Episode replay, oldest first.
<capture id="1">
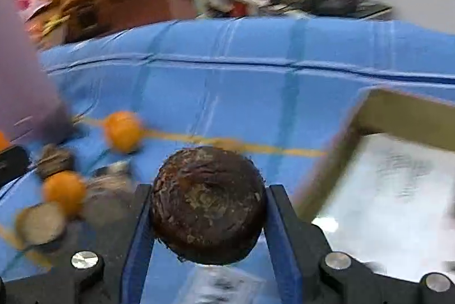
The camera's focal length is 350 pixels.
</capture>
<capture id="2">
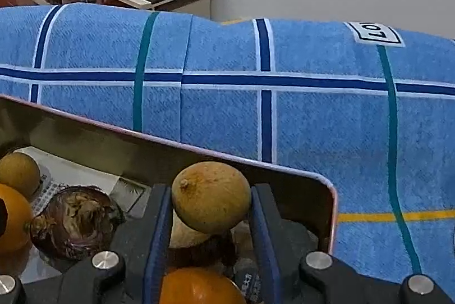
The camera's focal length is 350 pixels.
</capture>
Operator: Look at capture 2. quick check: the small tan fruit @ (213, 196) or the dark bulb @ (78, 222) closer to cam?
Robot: The small tan fruit
